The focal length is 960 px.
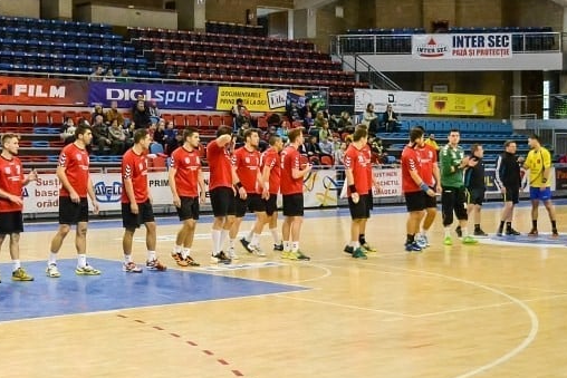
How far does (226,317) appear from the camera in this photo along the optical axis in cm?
961

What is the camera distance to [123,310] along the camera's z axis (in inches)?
391

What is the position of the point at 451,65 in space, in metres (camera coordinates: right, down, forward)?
(7.13, -5.29, 41.51)

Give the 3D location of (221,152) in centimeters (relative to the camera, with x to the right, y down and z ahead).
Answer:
(-91, -54, 1405)

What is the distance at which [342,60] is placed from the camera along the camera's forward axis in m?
41.8

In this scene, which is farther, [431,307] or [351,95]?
[351,95]

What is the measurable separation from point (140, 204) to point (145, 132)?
1.02 meters

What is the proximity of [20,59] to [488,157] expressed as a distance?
1737cm

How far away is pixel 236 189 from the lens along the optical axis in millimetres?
14867

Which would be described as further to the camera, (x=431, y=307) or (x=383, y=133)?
(x=383, y=133)

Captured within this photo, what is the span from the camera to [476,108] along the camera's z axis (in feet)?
139

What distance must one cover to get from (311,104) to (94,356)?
26882 millimetres

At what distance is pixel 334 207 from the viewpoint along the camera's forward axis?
95.9ft

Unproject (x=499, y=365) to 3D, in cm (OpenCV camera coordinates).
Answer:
(162, 133, 743)

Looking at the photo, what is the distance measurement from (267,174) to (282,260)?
4.45ft

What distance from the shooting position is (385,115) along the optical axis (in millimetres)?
36817

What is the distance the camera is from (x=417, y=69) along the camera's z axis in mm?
41403

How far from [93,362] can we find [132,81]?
24278mm

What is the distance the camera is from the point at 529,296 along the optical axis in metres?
11.1

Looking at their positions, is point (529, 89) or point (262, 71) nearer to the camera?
point (262, 71)

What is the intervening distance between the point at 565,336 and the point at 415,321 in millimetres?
1427

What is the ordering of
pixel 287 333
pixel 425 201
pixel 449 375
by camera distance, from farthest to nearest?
pixel 425 201 → pixel 287 333 → pixel 449 375

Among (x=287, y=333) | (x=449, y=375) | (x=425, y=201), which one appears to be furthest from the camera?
(x=425, y=201)
